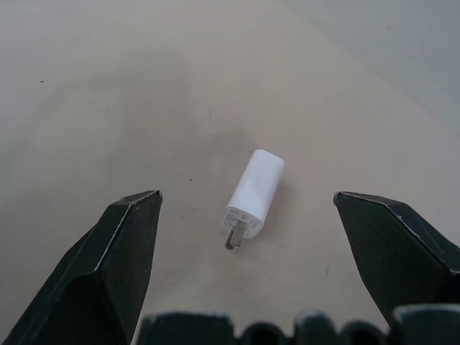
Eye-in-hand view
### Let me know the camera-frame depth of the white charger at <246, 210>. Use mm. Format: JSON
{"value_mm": 122}

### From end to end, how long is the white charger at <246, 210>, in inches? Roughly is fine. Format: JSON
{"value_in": 2}

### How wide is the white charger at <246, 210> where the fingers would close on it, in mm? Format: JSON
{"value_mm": 17}

